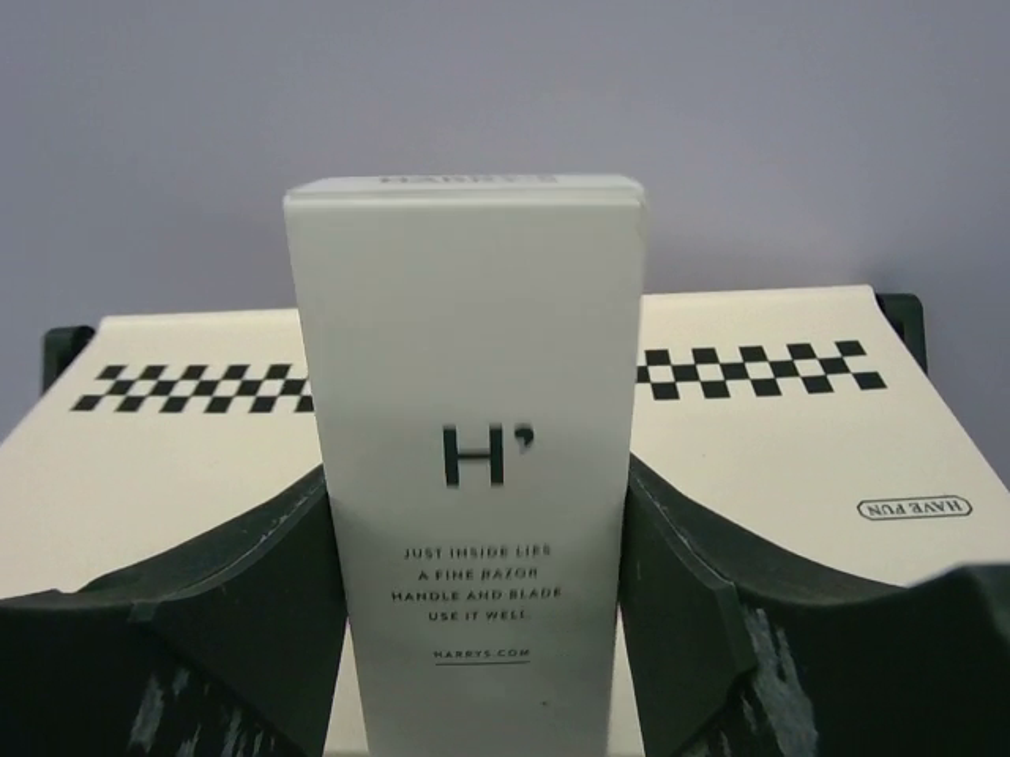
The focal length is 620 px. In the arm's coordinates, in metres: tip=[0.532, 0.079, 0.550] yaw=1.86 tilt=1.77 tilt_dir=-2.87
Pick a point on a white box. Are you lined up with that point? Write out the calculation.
White box: pixel (466, 393)
Spot straight below the gripper: (509, 661)
Offset right in the image ≈ 0.002 m
Offset up in the image ≈ -0.022 m (as if seen from straight overhead; perspective puts the point's pixel above the landing spot)
Image right, in the arm's axes = (cos(yaw), sin(yaw)) = (cos(1.86), sin(1.86)) = (-0.285, 0.958)
Image up, in the arm's axes = (-sin(yaw), cos(yaw)) = (-0.958, -0.285)
Move = offset right × image right + offset up × image up = 0.002 × (-0.285, 0.958) + (-0.022) × (-0.958, -0.285) = (0.021, 0.008) m
Goal = tip + move = (0.532, 0.079) + (0.021, 0.008) = (0.553, 0.087) m
Length of the move = √(0.021² + 0.008²) = 0.022 m
Lined up (within 0.02 m)? 0.022 ≥ 0.02, so no
